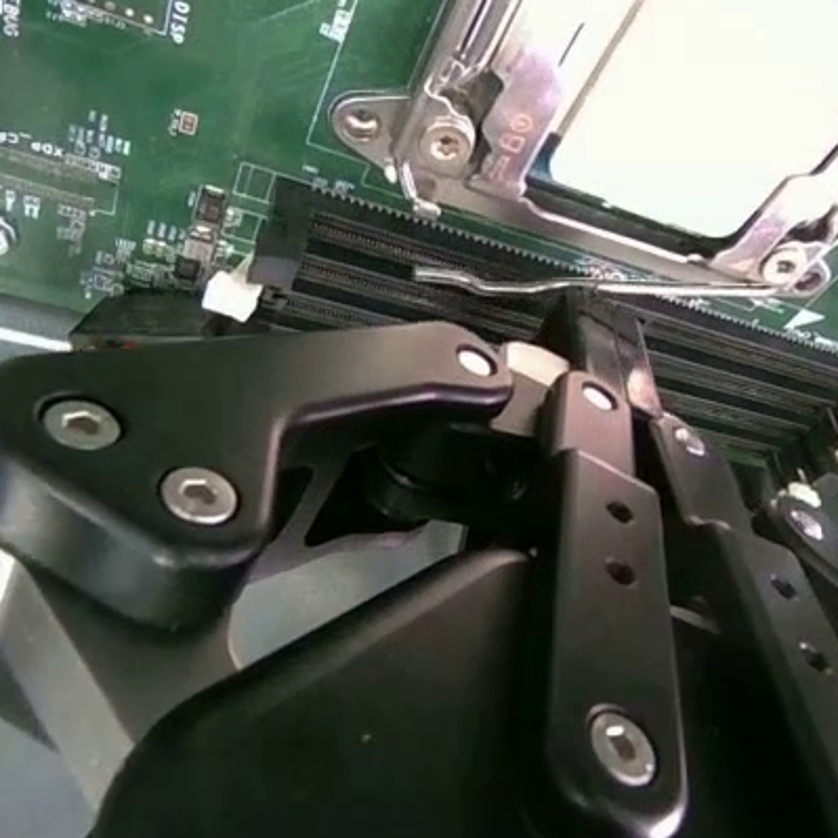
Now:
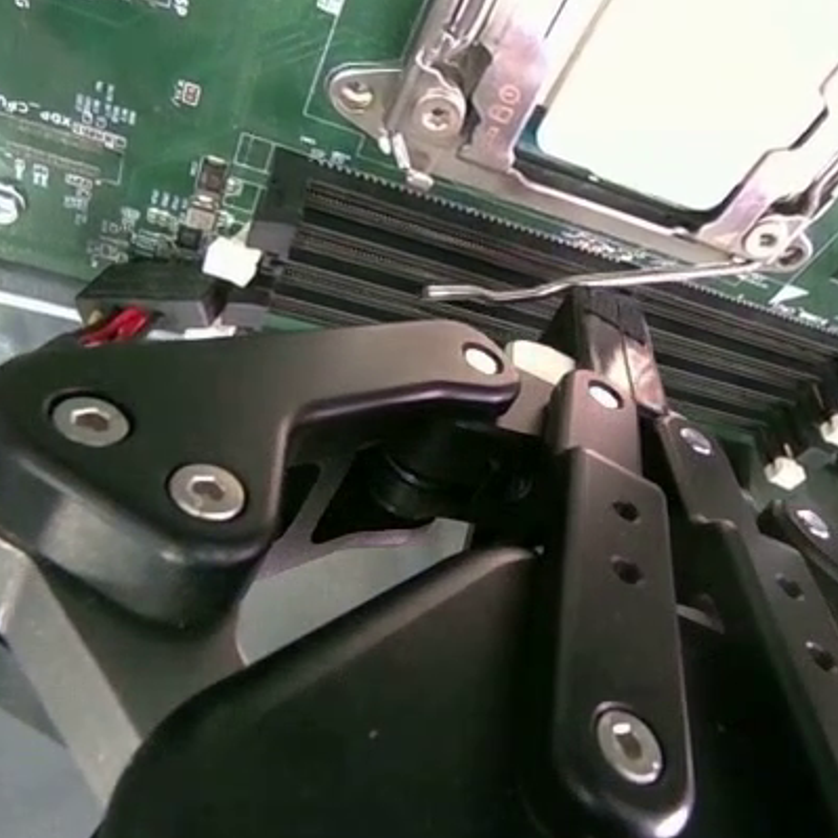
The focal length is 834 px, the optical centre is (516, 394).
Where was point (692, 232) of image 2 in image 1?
[707, 258]
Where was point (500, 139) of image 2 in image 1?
[511, 168]
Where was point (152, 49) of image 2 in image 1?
[147, 77]
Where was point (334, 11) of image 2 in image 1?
[338, 38]
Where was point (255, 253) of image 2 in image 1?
[256, 287]
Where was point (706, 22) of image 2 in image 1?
[727, 47]
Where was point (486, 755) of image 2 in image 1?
on the gripper
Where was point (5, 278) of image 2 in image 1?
out of view
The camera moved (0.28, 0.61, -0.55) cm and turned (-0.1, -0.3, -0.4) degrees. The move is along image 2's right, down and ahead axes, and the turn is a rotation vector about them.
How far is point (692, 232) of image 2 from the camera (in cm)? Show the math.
Match in image 1: (707, 258)
Lens distortion: small
With the camera's turn undone = (707, 258) rotated by (0.1, 0.3, 0.4) degrees = (713, 258)
Parallax in y = 258 - 232 = 26 px
Pixels from centre = 258 - 394 = -136 px
Depth = (focal length * move down - pixels from centre * move ahead) / parallax = (834 * 0.61 - (-136) * (-0.55)) / 26 = (508.74 - 74.8) / 26 = 433.94 / 26 = 16.7 cm
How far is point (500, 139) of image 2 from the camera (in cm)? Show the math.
Match in image 1: (511, 168)
Lens distortion: small
With the camera's turn undone = (511, 168) rotated by (0.1, 0.3, 0.4) degrees = (517, 166)
Parallax in y = 166 - 139 = 27 px
Pixels from centre = 166 - 394 = -228 px
Depth = (focal length * move down - pixels from centre * move ahead) / parallax = (834 * 0.61 - (-228) * (-0.55)) / 27 = (508.74 - 125.4) / 27 = 383.34 / 27 = 14.2 cm
